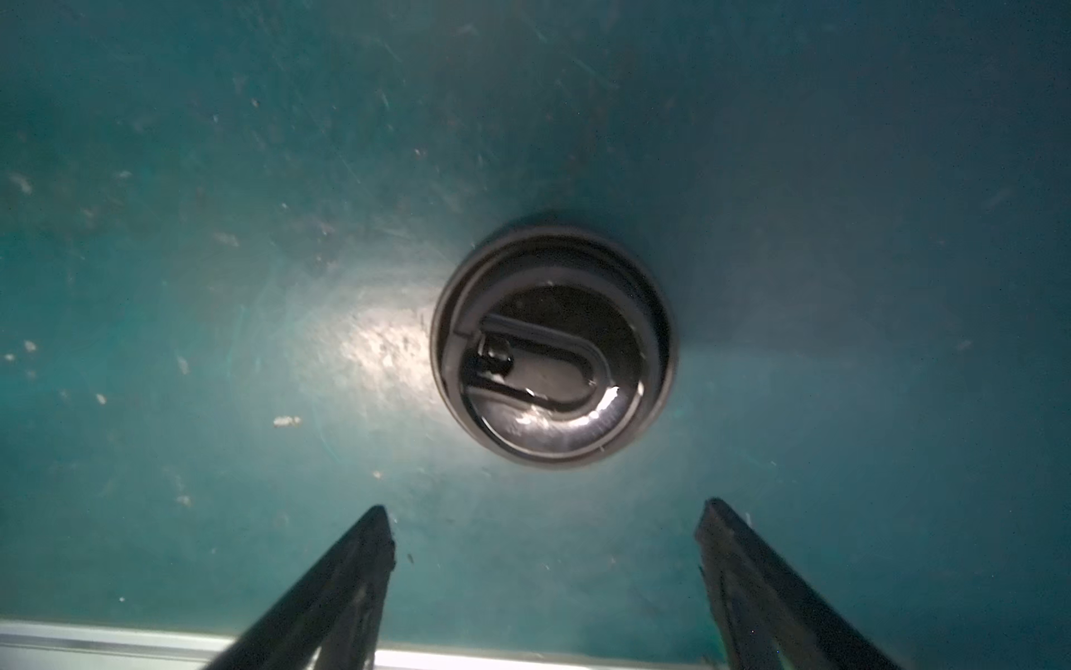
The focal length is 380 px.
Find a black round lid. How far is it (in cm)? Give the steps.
Position in the image: (552, 333)
Edge pixels: (466, 261), (638, 433)
Size in the image = √((638 - 466)² + (433 - 261)²) = 243 px
Actual size ≈ 8.4 cm
Distance = focal length · actual size / size in the image = 380 · 8.4 / 243 = 13.1 cm
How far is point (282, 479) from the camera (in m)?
0.16
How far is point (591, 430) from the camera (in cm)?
13.4
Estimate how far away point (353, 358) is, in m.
0.15
